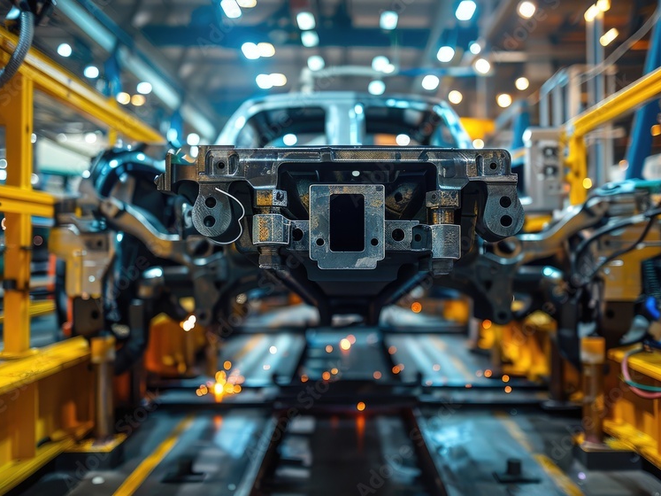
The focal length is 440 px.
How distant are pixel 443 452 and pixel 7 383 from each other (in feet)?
7.79

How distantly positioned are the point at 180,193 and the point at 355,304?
140 cm

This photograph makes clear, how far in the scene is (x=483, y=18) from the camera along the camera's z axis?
985cm

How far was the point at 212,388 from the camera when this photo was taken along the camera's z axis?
3624mm

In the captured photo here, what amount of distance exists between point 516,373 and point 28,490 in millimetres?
3653

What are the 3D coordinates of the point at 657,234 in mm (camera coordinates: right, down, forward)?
(1841, -78, 2425)

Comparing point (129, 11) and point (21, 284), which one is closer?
point (21, 284)

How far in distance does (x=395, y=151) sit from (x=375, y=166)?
0.11 meters

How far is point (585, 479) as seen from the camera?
234cm

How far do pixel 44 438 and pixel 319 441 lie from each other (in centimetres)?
161

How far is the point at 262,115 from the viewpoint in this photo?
3.33 metres

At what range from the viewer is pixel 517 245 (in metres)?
2.65

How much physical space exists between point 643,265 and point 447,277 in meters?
1.41

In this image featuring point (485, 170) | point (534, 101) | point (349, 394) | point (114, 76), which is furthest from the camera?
point (534, 101)

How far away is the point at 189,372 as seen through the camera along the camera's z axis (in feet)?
13.3

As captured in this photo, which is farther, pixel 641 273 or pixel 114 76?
pixel 114 76

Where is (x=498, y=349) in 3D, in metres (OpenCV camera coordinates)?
(1.58, 0.95, 4.07)

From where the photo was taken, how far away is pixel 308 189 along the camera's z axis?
1.95 meters

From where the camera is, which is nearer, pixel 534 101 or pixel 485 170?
pixel 485 170

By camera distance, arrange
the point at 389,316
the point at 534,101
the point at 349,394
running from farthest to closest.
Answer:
the point at 534,101 → the point at 389,316 → the point at 349,394

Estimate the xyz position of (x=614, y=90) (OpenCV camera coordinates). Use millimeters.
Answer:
(4542, -2510, 6890)

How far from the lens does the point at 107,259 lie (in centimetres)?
256

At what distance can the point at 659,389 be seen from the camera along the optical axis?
2066 mm
